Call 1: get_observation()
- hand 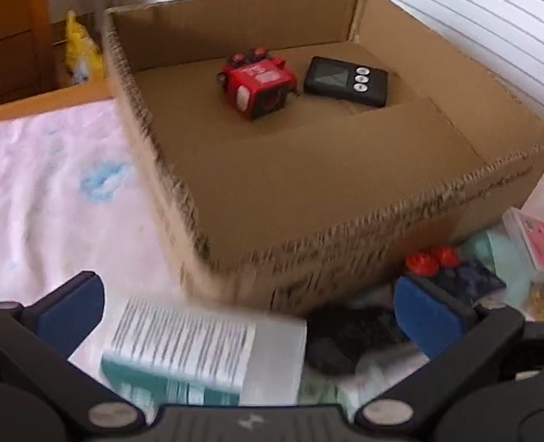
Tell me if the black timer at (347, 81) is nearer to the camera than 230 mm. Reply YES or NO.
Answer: NO
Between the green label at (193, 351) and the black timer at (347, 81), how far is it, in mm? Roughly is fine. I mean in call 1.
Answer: around 272 mm
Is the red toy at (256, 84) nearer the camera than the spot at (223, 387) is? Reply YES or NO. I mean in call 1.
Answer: NO
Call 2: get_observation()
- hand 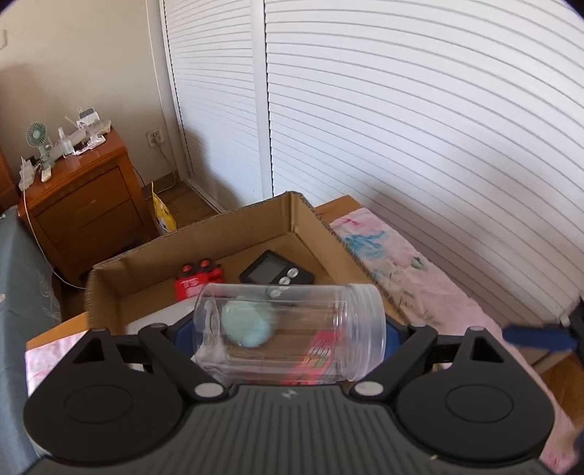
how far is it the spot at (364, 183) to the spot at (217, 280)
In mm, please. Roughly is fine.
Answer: around 356 mm
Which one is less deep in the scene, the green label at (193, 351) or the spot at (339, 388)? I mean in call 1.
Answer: the green label at (193, 351)
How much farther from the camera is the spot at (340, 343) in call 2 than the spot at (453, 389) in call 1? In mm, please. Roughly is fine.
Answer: 51 mm
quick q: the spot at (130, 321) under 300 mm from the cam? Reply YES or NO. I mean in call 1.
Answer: YES
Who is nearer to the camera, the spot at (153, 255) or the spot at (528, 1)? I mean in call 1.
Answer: the spot at (153, 255)
